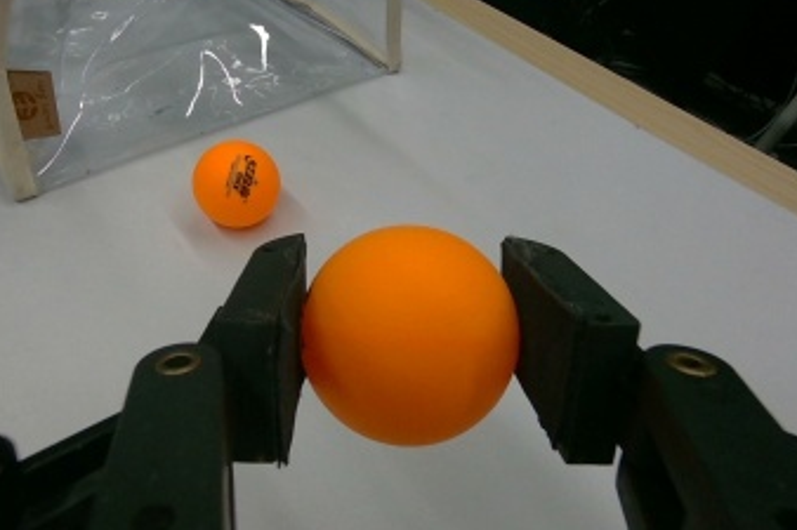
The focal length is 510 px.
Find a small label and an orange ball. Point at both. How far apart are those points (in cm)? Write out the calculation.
Small label: at (31, 85), depth ≈ 23.2 cm
Orange ball: at (409, 323), depth ≈ 7.5 cm
Offset in the image plane ≈ 17.9 cm
Depth offset = 23.2 - 7.5 = 15.7 cm
Straight-line distance = √(offset in the image plane² + depth offset²) = √(17.9² + 15.7²) = 23.8 cm
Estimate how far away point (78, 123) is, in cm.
28.8
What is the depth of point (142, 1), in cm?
39.5
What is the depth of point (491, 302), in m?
0.081
